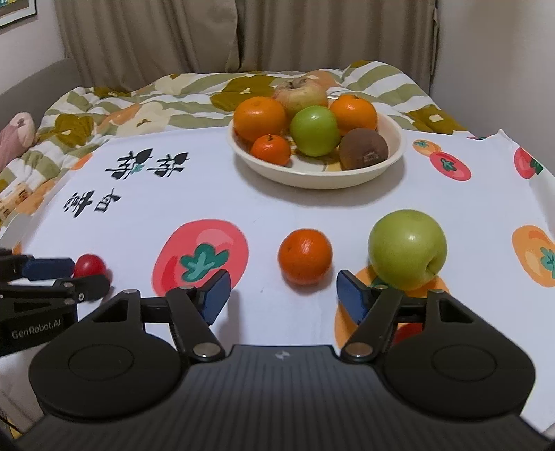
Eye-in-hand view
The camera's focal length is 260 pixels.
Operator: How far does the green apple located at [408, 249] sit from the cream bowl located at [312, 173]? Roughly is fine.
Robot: 98 millimetres.
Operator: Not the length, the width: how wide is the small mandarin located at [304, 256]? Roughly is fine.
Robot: 35 millimetres.
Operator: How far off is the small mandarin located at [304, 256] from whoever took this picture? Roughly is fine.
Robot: 156 millimetres.
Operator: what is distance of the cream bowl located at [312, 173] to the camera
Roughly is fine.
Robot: 204 millimetres.
